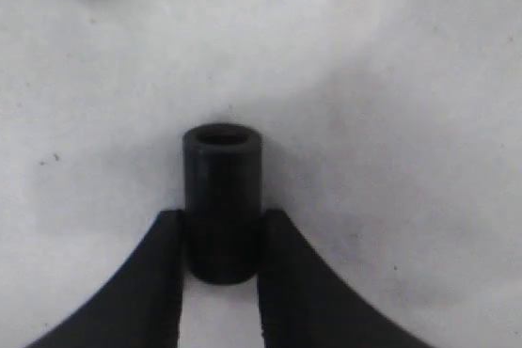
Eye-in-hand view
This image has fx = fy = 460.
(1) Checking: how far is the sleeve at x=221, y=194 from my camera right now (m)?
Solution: 0.102
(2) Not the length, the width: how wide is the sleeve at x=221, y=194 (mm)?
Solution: 18
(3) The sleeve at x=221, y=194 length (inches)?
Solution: 1.5
